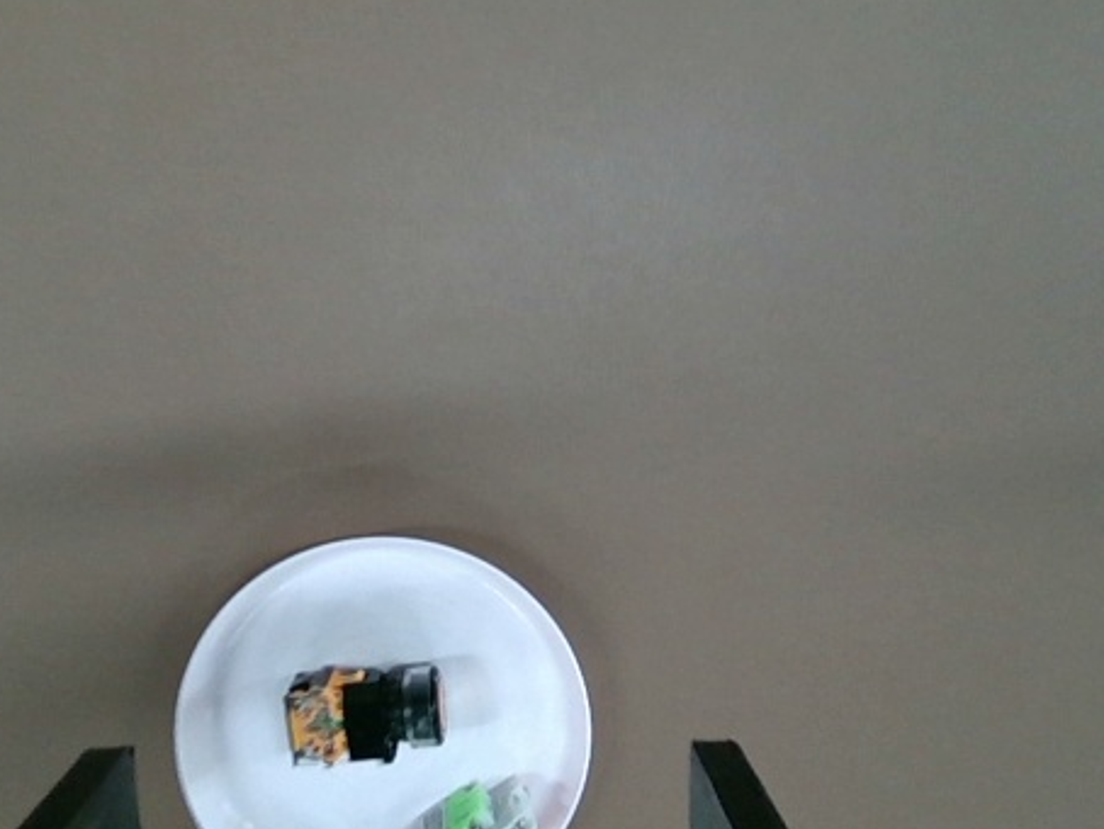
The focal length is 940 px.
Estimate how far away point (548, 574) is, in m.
0.428
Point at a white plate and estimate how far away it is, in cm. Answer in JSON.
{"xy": [368, 599], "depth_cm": 42.5}
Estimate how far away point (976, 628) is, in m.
0.436
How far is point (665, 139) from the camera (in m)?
0.408
